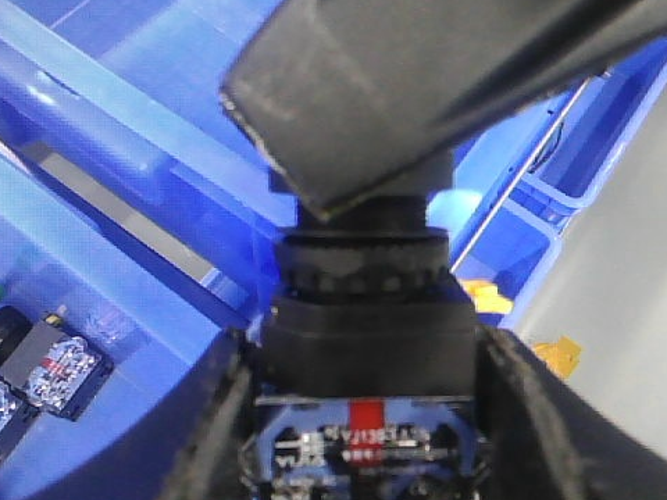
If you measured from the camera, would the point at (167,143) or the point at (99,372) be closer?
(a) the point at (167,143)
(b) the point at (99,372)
a

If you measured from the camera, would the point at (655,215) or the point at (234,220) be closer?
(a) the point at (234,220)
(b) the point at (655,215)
a

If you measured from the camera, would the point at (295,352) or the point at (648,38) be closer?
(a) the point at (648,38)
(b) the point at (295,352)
a

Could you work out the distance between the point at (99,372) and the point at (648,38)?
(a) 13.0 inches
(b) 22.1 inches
a

